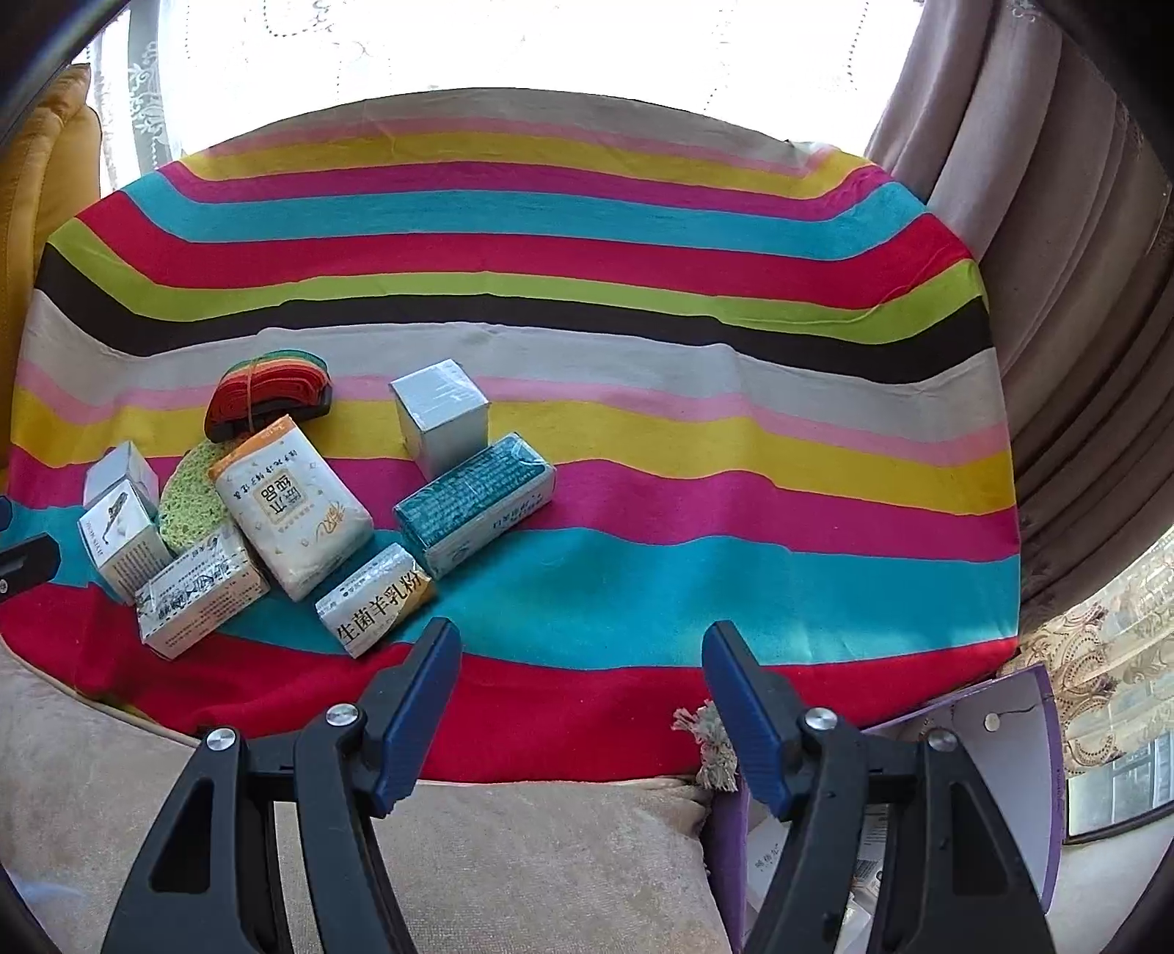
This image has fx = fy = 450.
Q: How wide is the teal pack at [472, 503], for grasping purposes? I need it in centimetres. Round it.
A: about 4 centimetres
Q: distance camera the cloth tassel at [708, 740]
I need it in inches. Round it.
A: about 6 inches
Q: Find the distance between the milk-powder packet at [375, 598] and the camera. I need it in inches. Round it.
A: about 6 inches
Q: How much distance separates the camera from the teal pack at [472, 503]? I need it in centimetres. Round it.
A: about 19 centimetres
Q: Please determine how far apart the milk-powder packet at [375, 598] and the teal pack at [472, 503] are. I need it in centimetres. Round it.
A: about 6 centimetres
